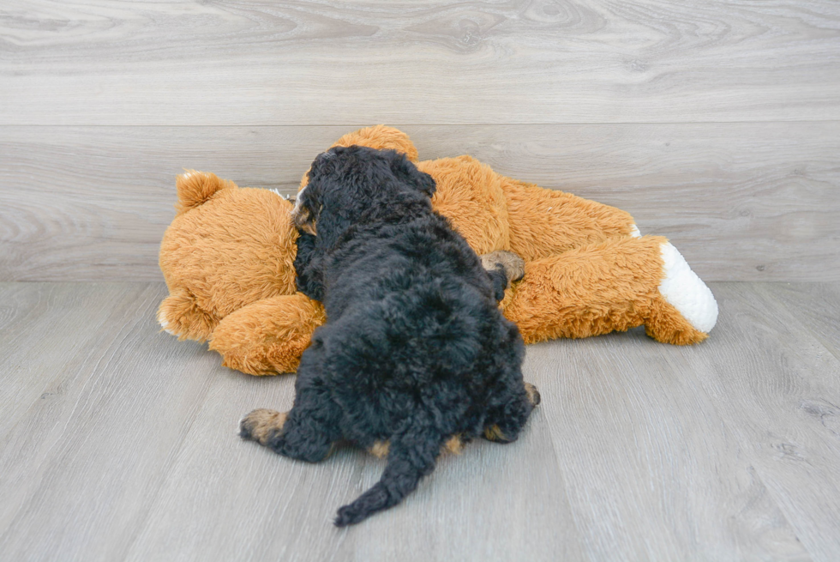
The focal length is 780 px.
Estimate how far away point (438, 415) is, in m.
0.532
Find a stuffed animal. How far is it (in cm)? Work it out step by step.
Location: (479, 202)
Edge pixels: (162, 262), (685, 262)
Apparent size = 685 - 162 = 523 px
Physical size ≈ 47.0 cm
Depth = focal length * physical size / apparent size = 780 * 47.0 / 523 = 70.1 cm
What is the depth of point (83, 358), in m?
0.709
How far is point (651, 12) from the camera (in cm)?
73.0
